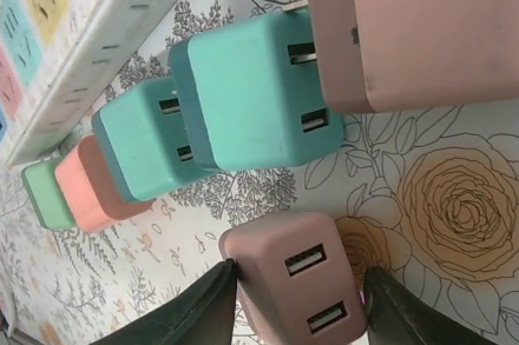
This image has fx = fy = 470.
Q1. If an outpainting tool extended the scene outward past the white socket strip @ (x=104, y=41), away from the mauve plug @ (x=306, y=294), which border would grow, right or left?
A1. left

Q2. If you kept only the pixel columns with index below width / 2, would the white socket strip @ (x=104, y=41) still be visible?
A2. yes

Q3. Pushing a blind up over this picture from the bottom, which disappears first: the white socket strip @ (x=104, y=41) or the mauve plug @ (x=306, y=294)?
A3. the mauve plug

